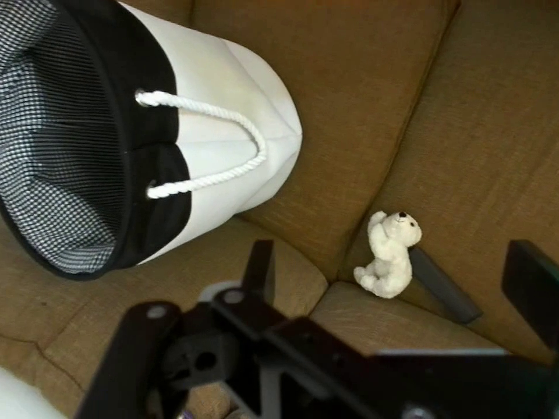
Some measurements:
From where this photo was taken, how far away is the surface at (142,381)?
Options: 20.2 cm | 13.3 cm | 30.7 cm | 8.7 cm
8.7 cm
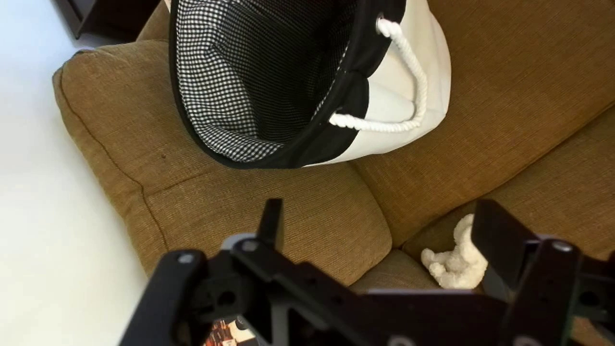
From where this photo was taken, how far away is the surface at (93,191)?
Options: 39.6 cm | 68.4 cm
68.4 cm
